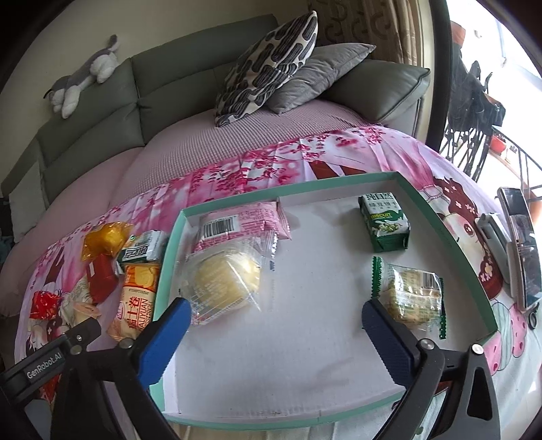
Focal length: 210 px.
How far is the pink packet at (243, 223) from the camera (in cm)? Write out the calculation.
Real span ≈ 9.2 cm
Edges: (198, 230), (286, 218)
Apparent span = √((286 − 198)² + (230 − 218)²) = 89 px
Depth = focal length × real span ÷ apparent span = 210 × 9.2 ÷ 89 = 21.7 cm
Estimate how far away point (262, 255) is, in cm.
17.9
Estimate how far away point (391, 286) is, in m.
0.15
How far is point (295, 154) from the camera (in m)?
0.35
